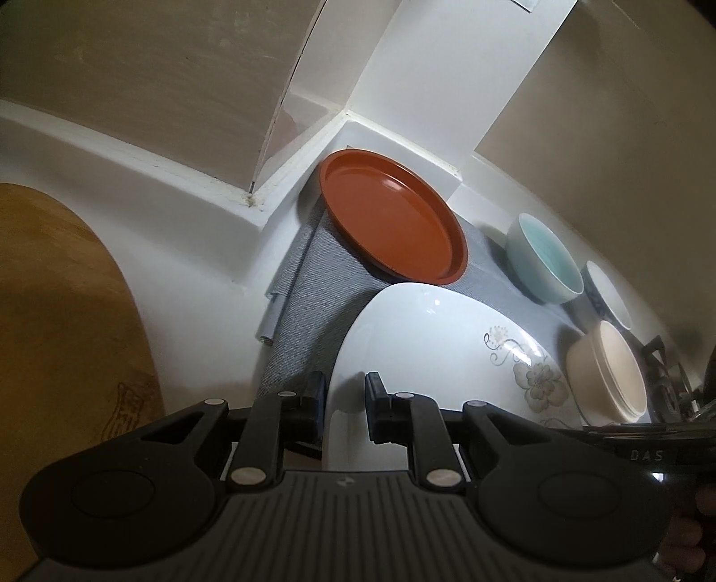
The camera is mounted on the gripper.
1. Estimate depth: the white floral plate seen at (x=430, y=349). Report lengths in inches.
8.4
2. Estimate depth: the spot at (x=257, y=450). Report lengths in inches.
2.7
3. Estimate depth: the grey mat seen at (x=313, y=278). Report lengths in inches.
8.4
